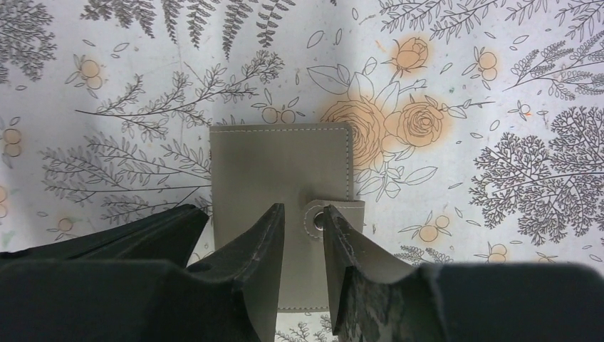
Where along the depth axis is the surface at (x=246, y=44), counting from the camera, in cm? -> 17.2 cm
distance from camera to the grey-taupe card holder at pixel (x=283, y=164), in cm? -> 17.4 cm
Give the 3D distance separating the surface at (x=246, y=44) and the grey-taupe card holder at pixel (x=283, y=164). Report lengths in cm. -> 7.1 cm
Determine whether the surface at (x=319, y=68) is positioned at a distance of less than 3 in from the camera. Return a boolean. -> false
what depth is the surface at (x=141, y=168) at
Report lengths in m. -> 0.180 m
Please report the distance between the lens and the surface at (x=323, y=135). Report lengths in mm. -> 172 mm
